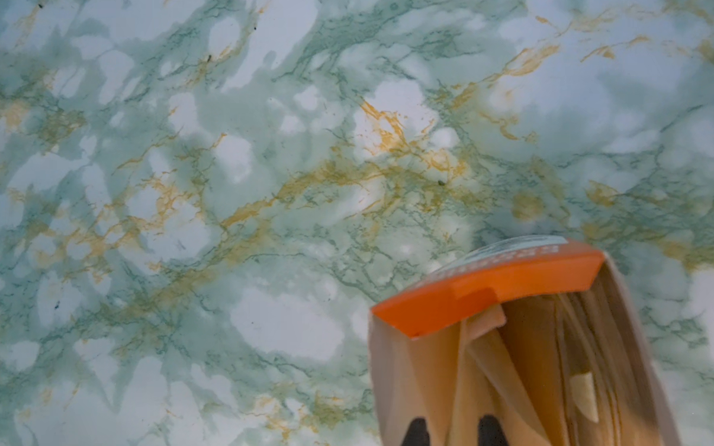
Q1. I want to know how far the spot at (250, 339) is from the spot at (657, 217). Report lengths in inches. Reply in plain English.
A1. The actual distance between the spot at (250, 339) and the spot at (657, 217) is close to 9.6 inches.

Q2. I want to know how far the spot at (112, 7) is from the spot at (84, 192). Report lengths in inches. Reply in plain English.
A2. The actual distance between the spot at (112, 7) and the spot at (84, 192) is close to 5.3 inches.

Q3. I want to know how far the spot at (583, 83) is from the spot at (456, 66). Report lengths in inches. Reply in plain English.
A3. The actual distance between the spot at (583, 83) and the spot at (456, 66) is close to 2.5 inches.

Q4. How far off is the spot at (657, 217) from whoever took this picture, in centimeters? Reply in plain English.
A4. The camera is separated from the spot at (657, 217) by 14.8 centimeters.

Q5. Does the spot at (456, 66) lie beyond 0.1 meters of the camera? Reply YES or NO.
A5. YES

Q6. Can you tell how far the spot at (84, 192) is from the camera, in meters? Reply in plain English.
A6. The depth of the spot at (84, 192) is 0.372 meters.

